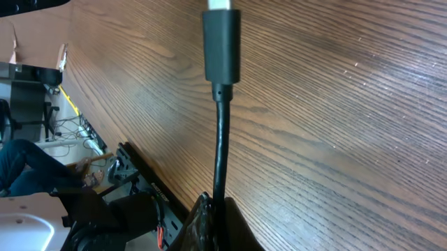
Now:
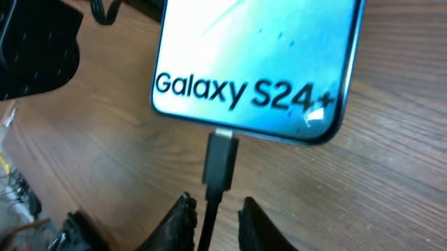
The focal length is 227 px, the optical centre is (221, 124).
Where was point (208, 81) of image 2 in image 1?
moved
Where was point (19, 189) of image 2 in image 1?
[88, 128]
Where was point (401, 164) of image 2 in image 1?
out of view
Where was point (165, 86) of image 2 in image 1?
moved
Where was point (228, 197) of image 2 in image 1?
[264, 127]
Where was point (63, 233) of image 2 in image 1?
[117, 160]
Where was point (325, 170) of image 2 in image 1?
[378, 95]
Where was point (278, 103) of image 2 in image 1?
moved
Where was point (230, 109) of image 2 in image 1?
moved
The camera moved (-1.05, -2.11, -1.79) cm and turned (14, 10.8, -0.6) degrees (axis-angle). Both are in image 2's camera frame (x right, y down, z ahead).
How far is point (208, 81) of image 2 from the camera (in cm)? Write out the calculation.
In image 1: it moved, so can't triangulate
Estimated depth ≈ 8.3 cm
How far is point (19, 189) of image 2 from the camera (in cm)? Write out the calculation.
In image 1: (88, 128)
Lens distortion: small
With the camera's turn undone = (88, 128) rotated by (-14, -10.8, 0.6) degrees = (15, 188)
Shift in x = 15 - 19 = -4 px, too small to triangulate
Estimated depth ≈ 215.4 cm
